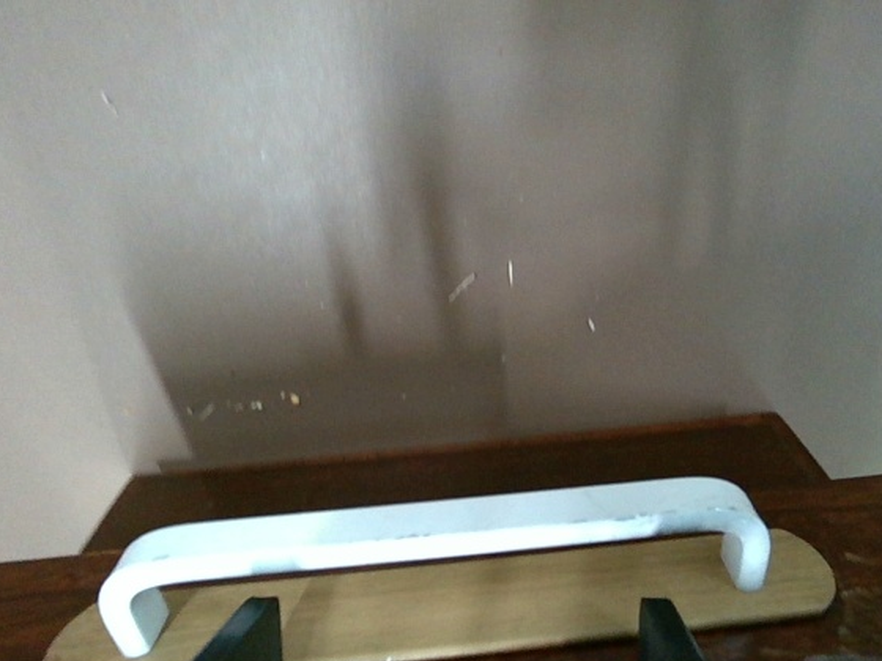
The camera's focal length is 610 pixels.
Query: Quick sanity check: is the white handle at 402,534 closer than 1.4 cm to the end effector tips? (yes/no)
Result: no
